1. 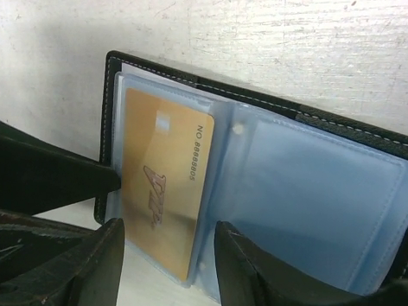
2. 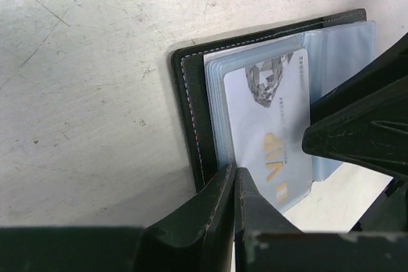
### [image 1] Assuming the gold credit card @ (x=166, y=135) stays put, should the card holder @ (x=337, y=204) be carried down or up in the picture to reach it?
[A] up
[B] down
A

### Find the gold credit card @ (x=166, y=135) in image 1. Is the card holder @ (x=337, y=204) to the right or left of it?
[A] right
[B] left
A

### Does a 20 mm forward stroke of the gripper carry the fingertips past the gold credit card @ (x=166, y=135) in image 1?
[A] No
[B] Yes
A

